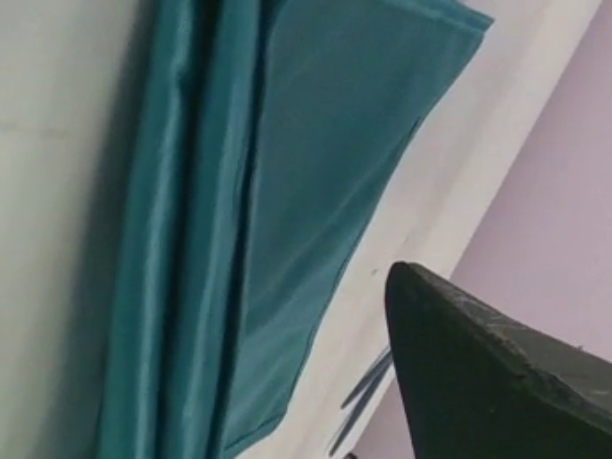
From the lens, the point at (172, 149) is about 6.1 inches away.
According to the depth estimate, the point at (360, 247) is 16.1 inches from the camera.
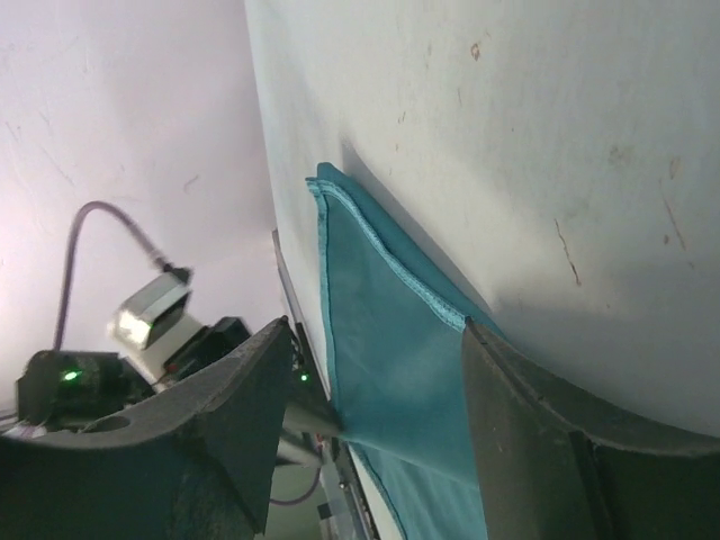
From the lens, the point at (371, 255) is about 9.3 inches away.
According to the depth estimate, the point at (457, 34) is 5.0 inches from the camera.
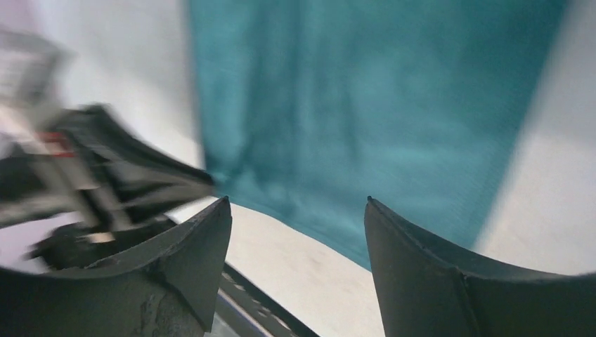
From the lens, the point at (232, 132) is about 11.1 inches away.
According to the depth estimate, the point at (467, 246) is 7.4 inches from the camera.
